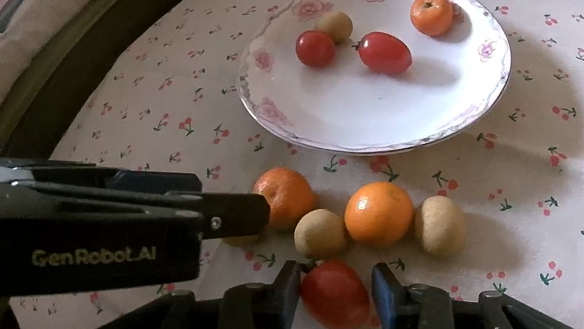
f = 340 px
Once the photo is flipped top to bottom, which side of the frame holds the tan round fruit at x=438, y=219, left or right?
Right
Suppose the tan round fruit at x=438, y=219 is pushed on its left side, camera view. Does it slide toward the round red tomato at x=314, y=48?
No
